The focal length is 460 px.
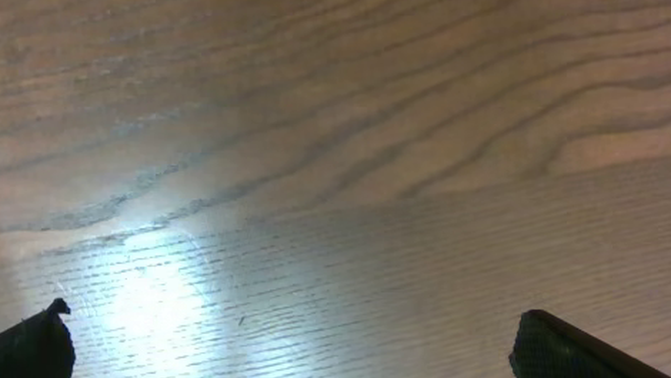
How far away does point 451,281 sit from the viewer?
0.267m

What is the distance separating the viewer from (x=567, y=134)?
0.813 feet

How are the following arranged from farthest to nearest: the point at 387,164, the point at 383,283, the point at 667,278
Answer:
the point at 667,278 → the point at 383,283 → the point at 387,164

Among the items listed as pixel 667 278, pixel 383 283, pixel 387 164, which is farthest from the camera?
pixel 667 278

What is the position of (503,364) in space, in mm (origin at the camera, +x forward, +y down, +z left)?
(291, 105, -100)

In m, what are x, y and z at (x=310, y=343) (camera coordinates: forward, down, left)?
(0.267, 0.088, 0.015)

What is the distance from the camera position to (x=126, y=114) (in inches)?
8.30

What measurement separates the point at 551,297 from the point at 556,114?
107 mm

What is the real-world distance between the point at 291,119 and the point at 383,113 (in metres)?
0.045

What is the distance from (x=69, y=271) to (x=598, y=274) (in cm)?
29.3

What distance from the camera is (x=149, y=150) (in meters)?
0.218

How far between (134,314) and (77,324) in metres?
0.032

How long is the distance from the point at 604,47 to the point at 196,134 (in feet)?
0.664

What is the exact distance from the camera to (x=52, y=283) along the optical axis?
9.13 inches

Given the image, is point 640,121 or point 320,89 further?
point 640,121

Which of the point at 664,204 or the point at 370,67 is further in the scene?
the point at 664,204

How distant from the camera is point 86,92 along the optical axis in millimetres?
205

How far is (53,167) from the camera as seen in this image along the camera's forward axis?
0.213m

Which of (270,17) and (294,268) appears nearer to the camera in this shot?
(270,17)

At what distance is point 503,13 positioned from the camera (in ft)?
0.731

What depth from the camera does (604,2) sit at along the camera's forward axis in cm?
22.8

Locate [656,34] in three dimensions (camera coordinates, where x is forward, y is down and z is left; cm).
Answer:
(23.7, -7.5, -15.4)

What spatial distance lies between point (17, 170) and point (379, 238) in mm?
186
